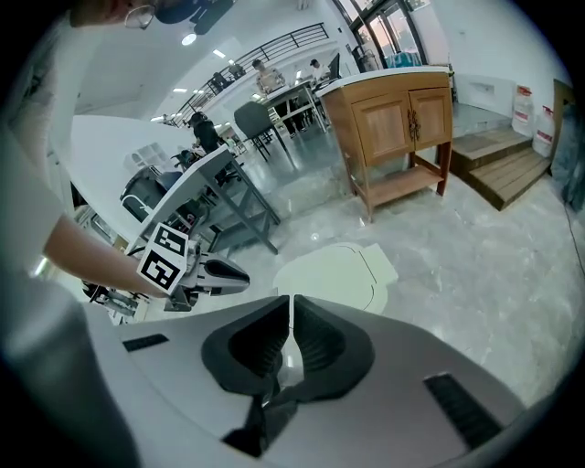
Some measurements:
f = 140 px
How far is pixel <229, 204> away from pixel <374, 279>?
[A] 1207 millimetres
[B] 731 millimetres
Answer: [B] 731 millimetres
How far is pixel <348, 186> from where the picture was taken?
[A] 655 millimetres
[B] 412 millimetres
[C] 1043 millimetres
Answer: [C] 1043 millimetres
depth of pixel <268, 103> relative to pixel <229, 204>, how much more
[A] 1626 millimetres
[B] 783 millimetres
Answer: [B] 783 millimetres
Tell me the distance from the viewpoint to pixel <242, 218>.
[A] 100 millimetres
[B] 401 millimetres
[C] 200 millimetres
[D] 804 millimetres
Answer: [D] 804 millimetres
